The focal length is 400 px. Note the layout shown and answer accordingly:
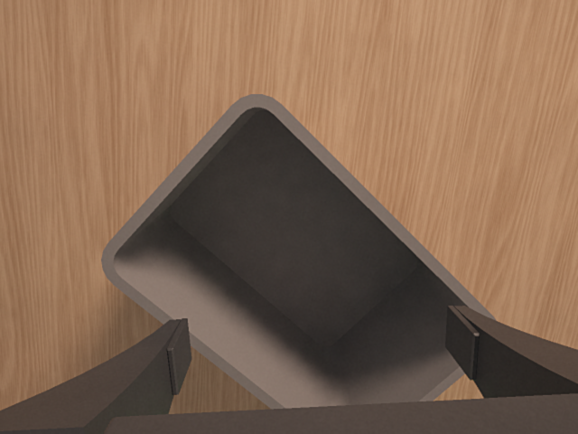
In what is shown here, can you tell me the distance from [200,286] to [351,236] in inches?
3.62

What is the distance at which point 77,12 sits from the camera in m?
0.200

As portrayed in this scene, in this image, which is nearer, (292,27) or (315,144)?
(315,144)

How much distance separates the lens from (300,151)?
219 millimetres

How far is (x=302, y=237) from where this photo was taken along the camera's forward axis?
0.231 meters

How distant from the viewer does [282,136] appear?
0.709ft

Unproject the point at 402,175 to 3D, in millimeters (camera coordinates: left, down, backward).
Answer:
(-65, -23, -227)

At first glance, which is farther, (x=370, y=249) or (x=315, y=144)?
(x=370, y=249)

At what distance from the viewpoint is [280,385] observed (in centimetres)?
17.4

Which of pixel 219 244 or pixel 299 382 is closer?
pixel 299 382

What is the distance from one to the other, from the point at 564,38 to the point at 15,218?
1.039ft

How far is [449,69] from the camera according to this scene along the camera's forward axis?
21.3 cm

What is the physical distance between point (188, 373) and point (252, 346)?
0.314ft

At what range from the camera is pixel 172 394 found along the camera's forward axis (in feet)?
0.385

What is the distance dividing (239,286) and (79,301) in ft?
0.328

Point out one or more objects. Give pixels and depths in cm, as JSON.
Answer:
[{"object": "bin", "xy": [289, 269], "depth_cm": 23.6}]

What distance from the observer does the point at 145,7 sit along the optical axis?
0.659 feet

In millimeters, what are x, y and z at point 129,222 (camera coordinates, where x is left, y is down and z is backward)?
(57, 2, -142)
